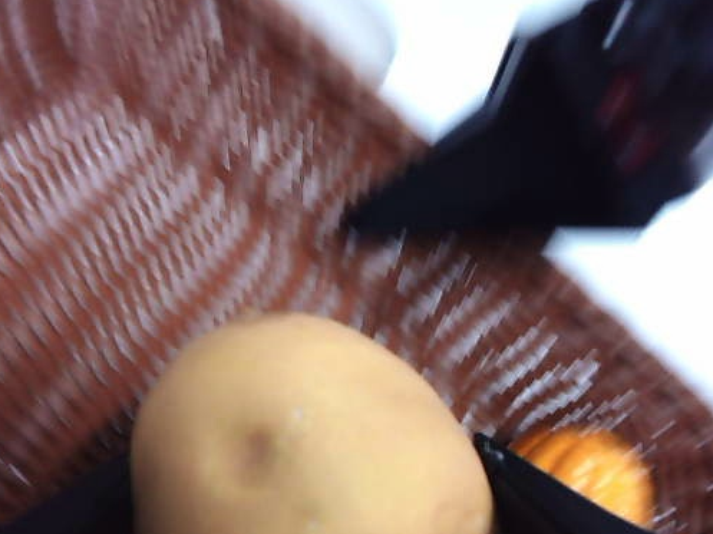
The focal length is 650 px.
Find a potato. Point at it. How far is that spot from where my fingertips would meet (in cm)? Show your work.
Where the fingertips would meet: at (313, 458), depth: about 13.3 cm
Potato: at (313, 494), depth: about 8.3 cm
Ahead = object depth - fingertip depth = 8.3 - 13.3 = -5.0 cm
Right of the fingertips: about 0.0 cm
Down from the fingertips: about -0.6 cm
Total distance = sqrt(ahead^2 + right^2 + down^2) = sqrt((-5.0)^2 + 0.0^2 + (-0.6)^2) = 5.0 cm
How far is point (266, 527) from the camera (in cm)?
8.2
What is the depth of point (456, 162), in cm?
20.5
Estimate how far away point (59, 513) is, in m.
0.097
